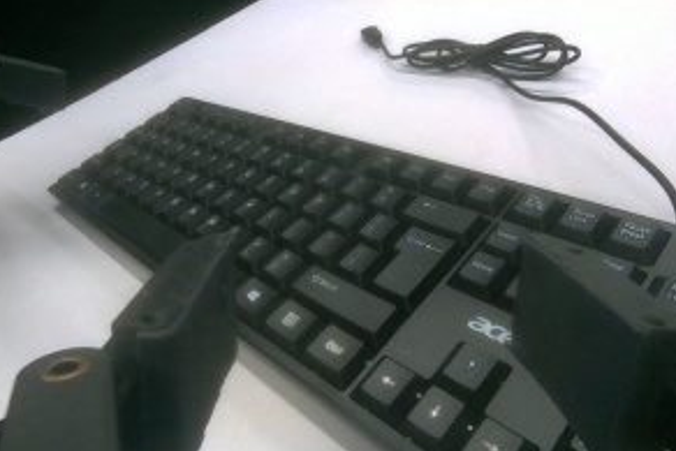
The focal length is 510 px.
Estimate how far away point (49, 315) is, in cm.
26.8
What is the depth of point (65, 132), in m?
0.465
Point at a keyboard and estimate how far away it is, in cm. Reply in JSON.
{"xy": [383, 230], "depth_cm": 21.7}
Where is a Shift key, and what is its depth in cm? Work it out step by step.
Pixel: (353, 306)
Opposite edges: (335, 317), (353, 284)
Apparent size = √((353 − 335)² + (317 − 284)²) = 38 px
Real size ≈ 1.5 cm
Distance from the camera = focal length × real size / apparent size = 510 × 1.5 / 38 = 20.1 cm
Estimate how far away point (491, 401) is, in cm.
15.3
